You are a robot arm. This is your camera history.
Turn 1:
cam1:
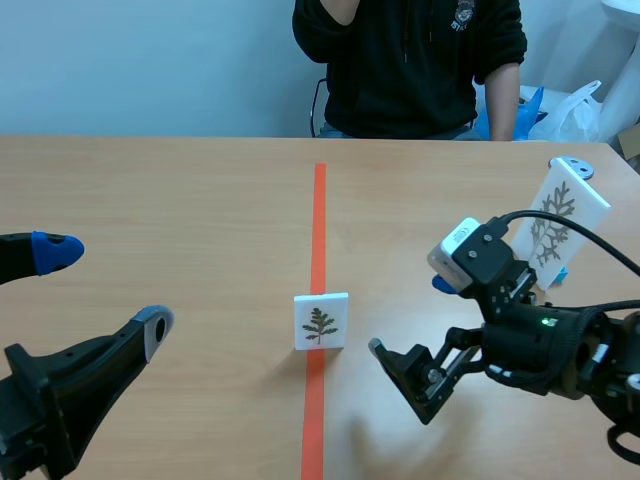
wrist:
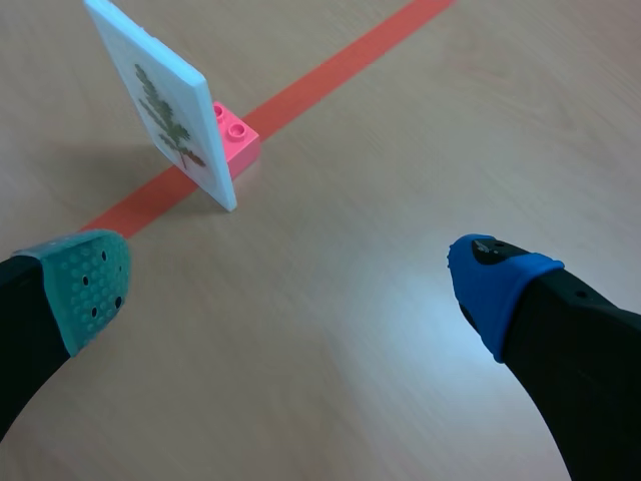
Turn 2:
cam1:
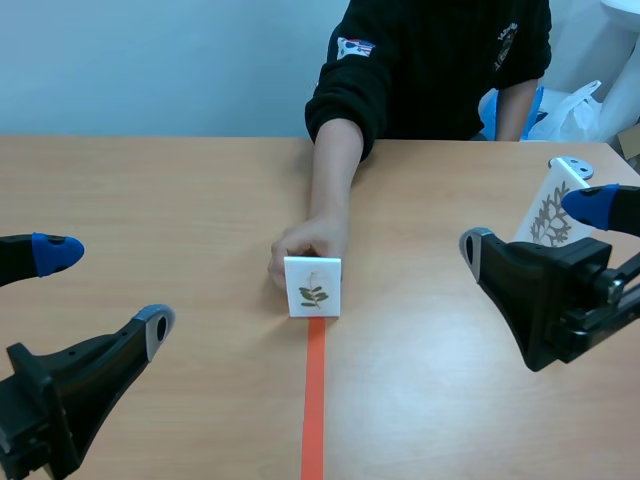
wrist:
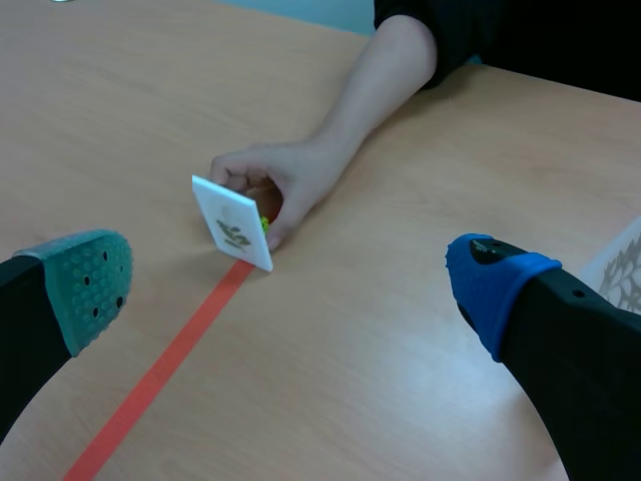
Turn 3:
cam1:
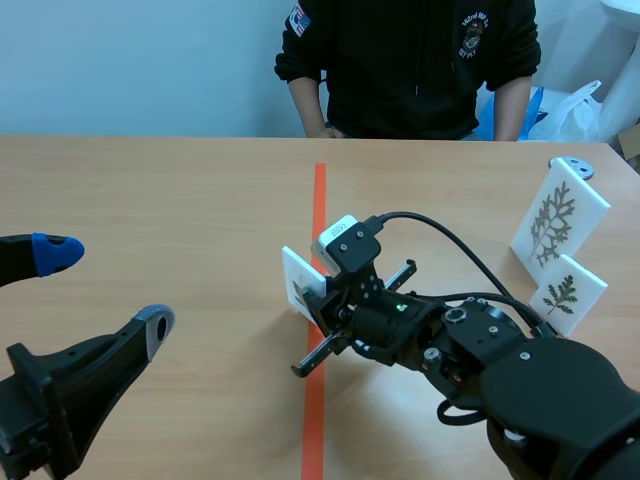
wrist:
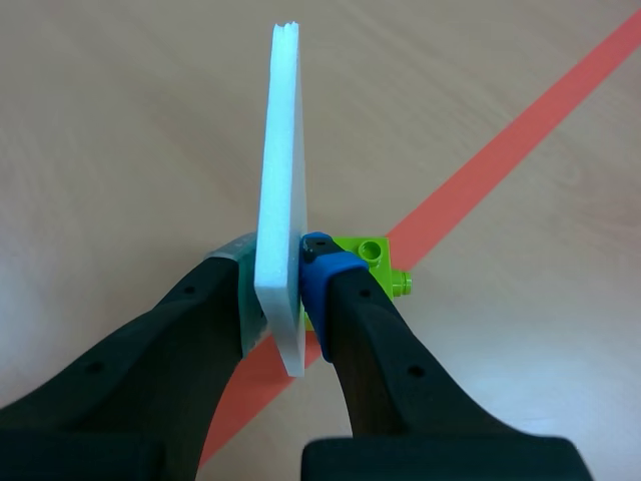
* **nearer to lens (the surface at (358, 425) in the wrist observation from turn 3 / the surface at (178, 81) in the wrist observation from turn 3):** The surface at (358, 425) in the wrist observation from turn 3
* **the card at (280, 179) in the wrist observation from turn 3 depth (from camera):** 84 mm
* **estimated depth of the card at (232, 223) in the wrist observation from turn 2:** 344 mm
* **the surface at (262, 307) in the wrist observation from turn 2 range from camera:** 364 mm
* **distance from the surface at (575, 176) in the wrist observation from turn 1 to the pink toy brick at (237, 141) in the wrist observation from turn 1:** 209 mm
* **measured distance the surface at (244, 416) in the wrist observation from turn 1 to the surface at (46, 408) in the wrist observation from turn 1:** 87 mm
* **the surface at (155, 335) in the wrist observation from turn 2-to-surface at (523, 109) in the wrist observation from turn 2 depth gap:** 171 mm
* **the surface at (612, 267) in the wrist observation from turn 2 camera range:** 306 mm
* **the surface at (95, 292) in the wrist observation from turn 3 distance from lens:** 171 mm
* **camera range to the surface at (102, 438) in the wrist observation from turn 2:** 302 mm
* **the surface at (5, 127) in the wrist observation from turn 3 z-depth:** 211 mm
